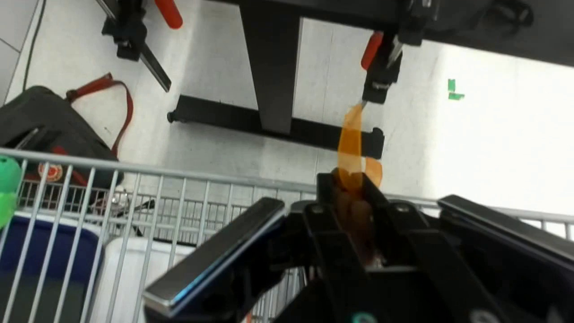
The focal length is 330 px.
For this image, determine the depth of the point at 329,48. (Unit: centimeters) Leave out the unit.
103.0
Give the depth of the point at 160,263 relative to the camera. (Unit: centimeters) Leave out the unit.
65.7
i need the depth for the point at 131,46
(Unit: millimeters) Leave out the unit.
334
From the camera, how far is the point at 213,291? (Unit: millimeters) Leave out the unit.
87
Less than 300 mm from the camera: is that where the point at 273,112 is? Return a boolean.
False
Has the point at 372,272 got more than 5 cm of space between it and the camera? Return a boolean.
True
